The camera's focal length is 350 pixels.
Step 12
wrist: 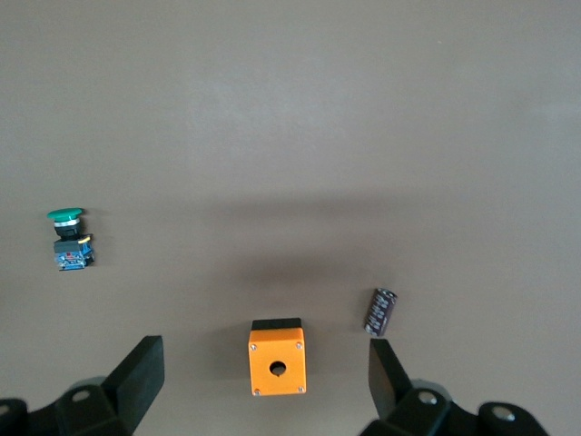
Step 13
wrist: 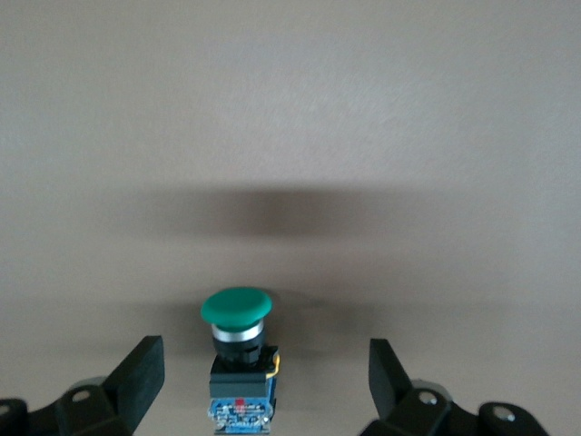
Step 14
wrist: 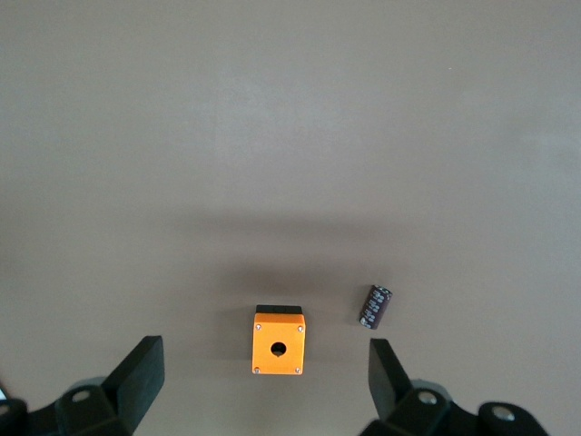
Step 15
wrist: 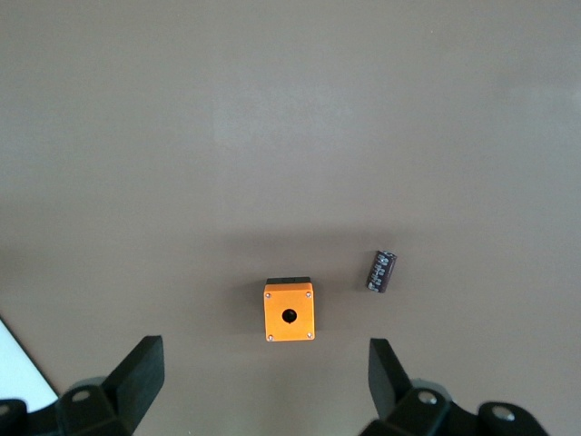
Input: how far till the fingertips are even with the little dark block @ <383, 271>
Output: About 372 mm, forward only.
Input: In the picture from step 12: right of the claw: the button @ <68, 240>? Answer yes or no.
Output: No.
